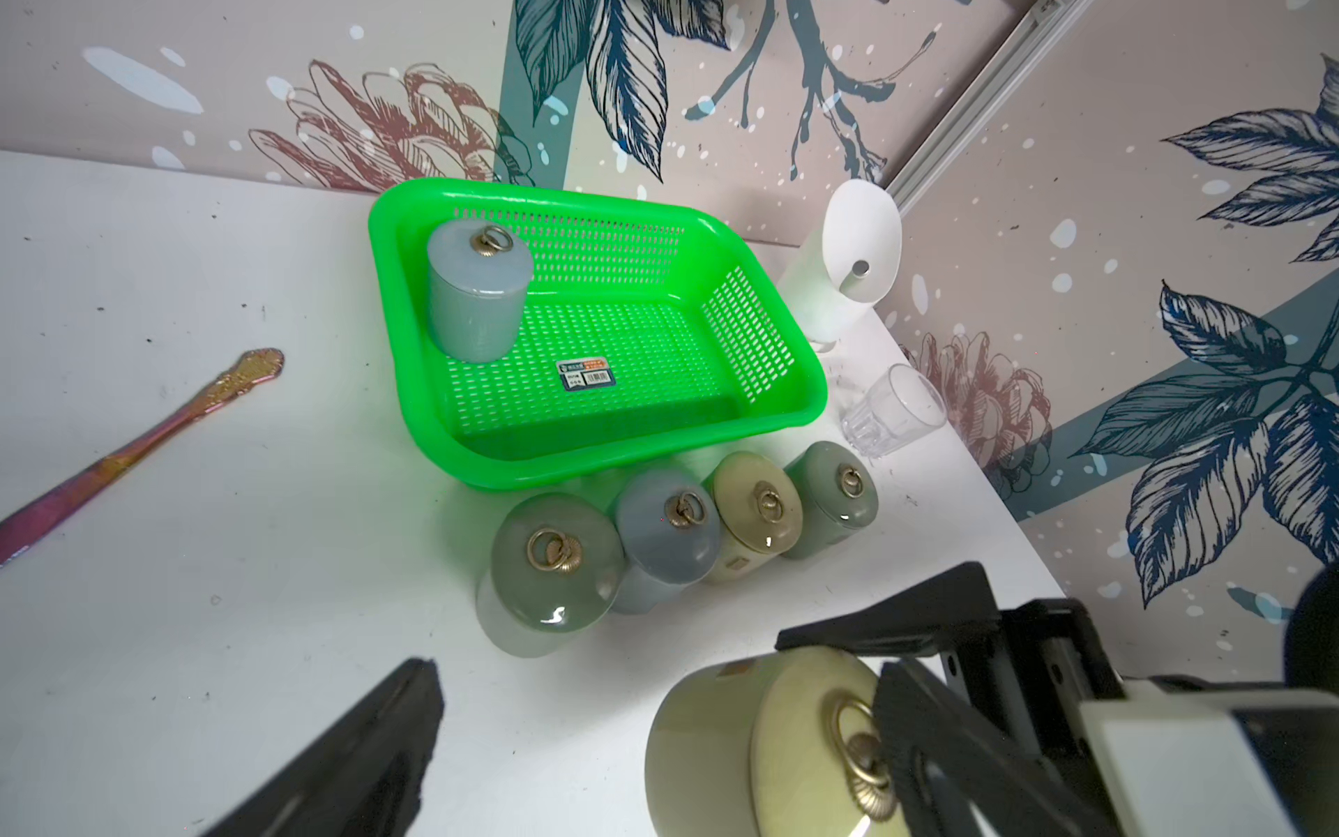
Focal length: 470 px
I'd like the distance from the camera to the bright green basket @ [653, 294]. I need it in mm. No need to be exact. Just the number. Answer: 568
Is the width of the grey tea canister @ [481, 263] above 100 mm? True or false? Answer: False.
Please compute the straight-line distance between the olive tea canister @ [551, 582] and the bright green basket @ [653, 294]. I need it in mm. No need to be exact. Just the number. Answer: 381
